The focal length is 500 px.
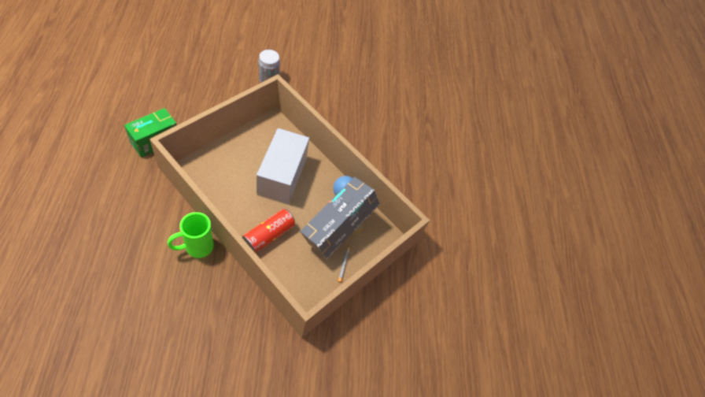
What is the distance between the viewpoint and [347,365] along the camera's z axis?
1145 mm

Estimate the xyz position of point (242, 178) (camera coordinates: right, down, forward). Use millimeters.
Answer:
(-297, -54, 1363)

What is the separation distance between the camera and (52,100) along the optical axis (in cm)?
140.6

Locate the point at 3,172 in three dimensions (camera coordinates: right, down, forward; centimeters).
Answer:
(-87.9, -6.6, 126.7)

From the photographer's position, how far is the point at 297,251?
4.177ft

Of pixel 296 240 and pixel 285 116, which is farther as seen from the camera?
pixel 285 116

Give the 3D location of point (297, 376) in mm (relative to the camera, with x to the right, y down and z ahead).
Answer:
(-123, 394, 1116)

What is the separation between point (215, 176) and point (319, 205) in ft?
0.949

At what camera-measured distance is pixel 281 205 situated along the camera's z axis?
1.336 metres

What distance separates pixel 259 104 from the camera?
144.2cm

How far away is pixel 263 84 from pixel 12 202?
687mm

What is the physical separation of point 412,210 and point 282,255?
34.4 cm

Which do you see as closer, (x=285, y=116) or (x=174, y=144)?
(x=174, y=144)

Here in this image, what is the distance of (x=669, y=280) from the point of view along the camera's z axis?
1.406m

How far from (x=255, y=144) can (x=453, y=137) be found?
1.992 ft

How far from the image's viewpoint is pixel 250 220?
130.0 centimetres

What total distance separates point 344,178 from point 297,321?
1.341 ft

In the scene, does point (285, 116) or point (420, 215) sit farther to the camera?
point (285, 116)

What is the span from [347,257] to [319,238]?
0.122m

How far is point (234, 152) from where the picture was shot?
1.404m

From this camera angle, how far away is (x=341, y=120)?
1.531 metres
